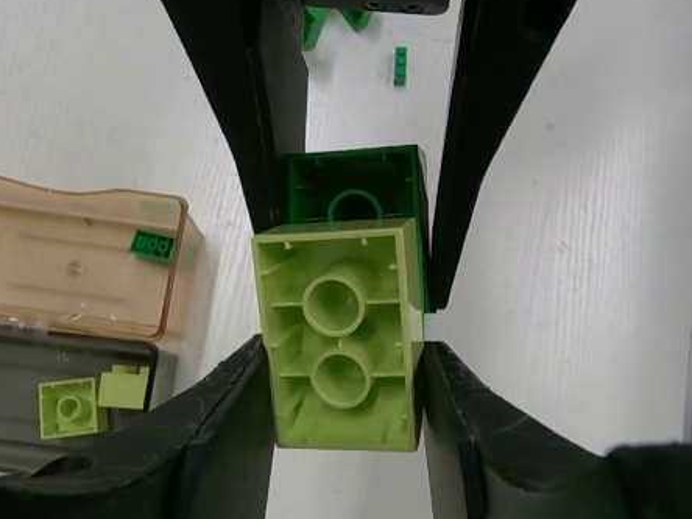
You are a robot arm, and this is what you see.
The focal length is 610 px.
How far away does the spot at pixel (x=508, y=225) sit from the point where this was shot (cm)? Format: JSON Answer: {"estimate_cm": 41.0}
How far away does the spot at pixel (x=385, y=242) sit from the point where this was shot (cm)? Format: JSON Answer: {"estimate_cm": 12.3}
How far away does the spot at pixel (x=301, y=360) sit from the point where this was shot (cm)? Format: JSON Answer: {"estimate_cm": 13.4}
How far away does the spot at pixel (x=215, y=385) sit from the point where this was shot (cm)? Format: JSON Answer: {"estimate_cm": 11.1}
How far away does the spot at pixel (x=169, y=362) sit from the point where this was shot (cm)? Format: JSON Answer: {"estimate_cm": 35.6}
